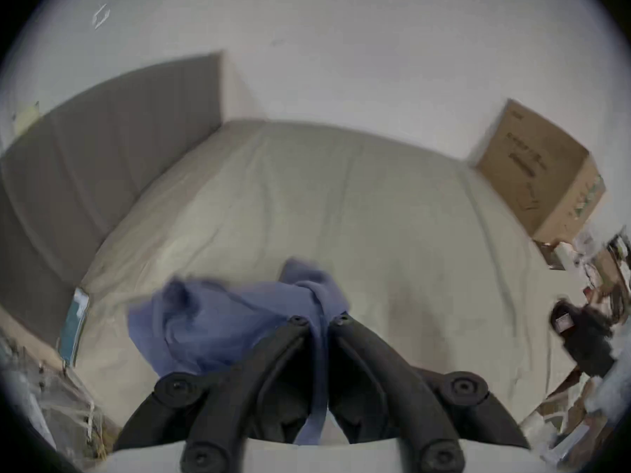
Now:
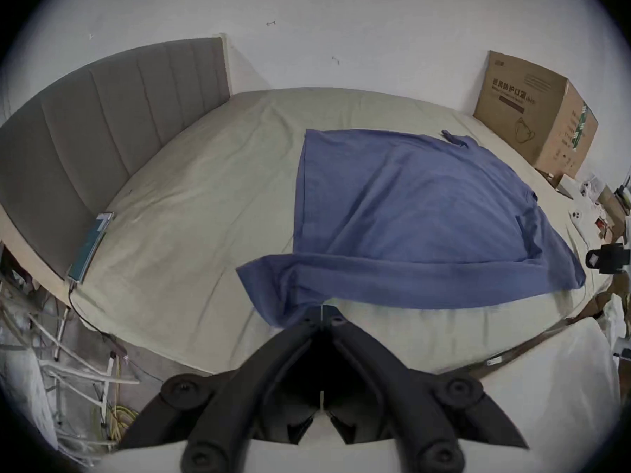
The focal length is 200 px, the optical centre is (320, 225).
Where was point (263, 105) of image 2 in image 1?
[251, 151]
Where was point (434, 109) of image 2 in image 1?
[440, 163]
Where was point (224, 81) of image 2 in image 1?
[217, 107]
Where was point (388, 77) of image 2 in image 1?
[396, 120]
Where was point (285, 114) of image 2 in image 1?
[270, 177]
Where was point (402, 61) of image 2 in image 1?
[414, 103]
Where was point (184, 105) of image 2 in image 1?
[164, 144]
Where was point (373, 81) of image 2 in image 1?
[379, 122]
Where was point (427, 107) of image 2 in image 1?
[433, 161]
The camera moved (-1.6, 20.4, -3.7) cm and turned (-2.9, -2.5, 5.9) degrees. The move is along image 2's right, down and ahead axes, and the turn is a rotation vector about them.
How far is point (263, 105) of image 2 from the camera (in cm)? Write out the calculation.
Match in image 1: (251, 151)
Lens distortion: too large to triangulate
Depth ≈ 66.2 cm
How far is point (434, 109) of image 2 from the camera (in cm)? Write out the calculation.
Match in image 1: (440, 163)
Lens distortion: too large to triangulate
Depth ≈ 79.3 cm
